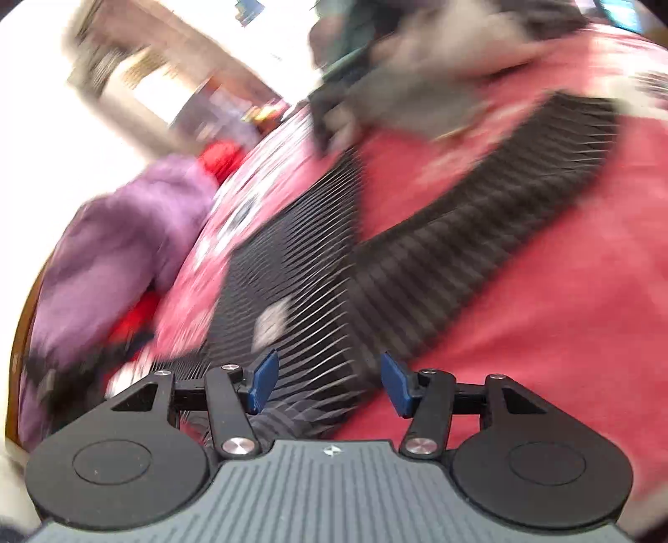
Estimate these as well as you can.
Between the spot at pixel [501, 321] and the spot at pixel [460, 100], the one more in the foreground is the spot at pixel [501, 321].
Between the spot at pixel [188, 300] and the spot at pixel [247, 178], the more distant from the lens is the spot at pixel [247, 178].
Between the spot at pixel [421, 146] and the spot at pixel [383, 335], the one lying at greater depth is the spot at pixel [421, 146].
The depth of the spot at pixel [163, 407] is 2.6 inches.
